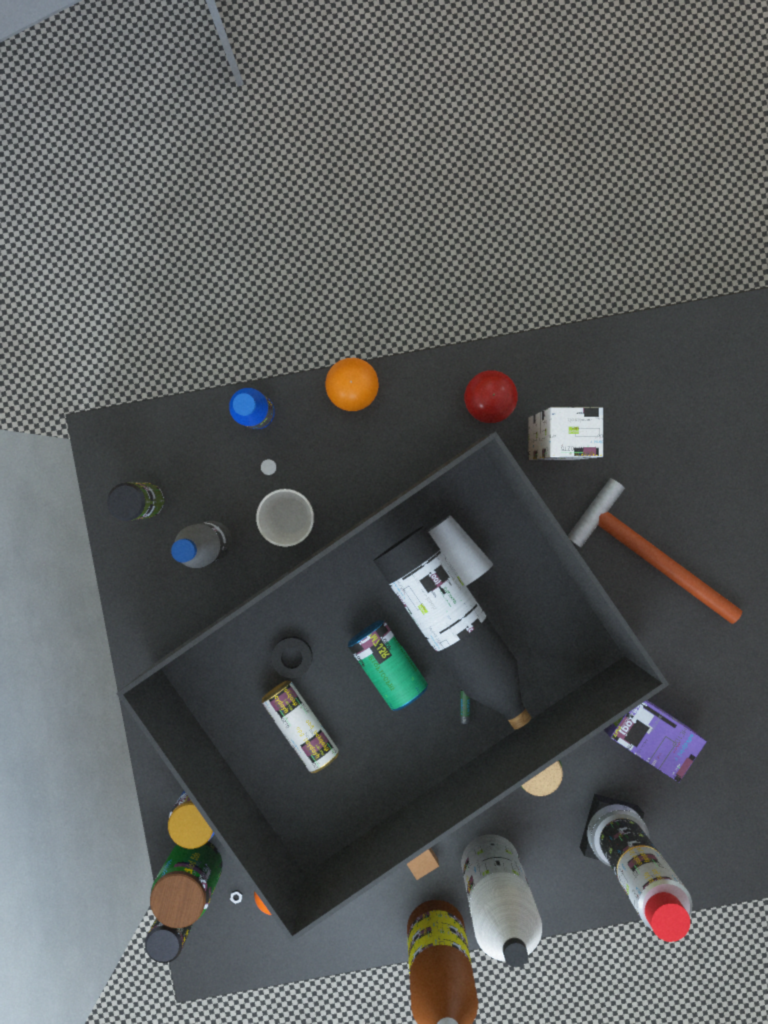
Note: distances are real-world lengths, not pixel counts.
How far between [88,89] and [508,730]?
1623 mm

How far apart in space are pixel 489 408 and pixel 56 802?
920mm

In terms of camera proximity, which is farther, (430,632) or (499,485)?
(499,485)

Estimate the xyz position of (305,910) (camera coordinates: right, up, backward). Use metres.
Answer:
(-0.108, -0.546, -1.433)

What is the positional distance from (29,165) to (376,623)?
4.505ft

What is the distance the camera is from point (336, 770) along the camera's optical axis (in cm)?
158.5

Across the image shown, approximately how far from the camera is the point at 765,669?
1583mm

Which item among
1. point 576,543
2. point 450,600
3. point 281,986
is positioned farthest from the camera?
point 281,986

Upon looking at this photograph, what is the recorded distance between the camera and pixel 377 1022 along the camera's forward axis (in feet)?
7.540

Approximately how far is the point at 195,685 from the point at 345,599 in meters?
0.262

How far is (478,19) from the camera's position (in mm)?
2236

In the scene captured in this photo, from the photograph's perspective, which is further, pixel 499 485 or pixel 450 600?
pixel 499 485

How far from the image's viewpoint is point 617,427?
5.160ft

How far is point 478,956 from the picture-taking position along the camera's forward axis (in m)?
2.294

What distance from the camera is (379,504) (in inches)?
62.05

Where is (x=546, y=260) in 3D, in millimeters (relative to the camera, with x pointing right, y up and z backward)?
(350, 541, -2251)

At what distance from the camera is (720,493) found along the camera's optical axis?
157.5 cm
